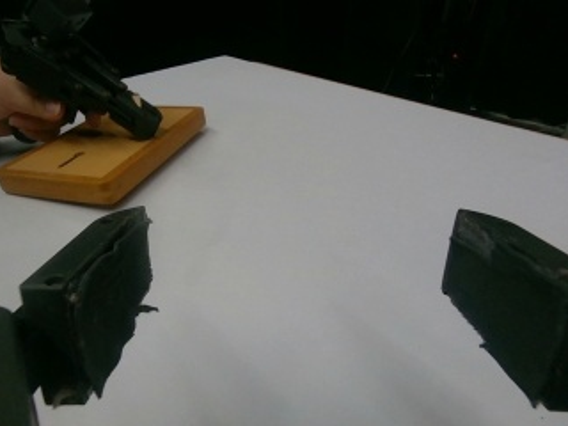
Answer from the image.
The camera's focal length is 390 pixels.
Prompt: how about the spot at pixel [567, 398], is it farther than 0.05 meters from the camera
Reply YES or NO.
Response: YES

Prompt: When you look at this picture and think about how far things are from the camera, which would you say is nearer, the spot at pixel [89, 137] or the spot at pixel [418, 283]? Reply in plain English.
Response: Should be the spot at pixel [418, 283].

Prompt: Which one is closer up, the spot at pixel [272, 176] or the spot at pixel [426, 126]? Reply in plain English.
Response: The spot at pixel [272, 176] is in front.

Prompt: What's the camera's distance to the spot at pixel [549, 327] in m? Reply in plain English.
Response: The camera is 0.070 meters from the spot at pixel [549, 327].

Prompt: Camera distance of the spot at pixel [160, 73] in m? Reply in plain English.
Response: The camera is 0.638 meters from the spot at pixel [160, 73].

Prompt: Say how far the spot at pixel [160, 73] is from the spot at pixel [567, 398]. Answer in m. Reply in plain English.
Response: I get 0.678 meters.

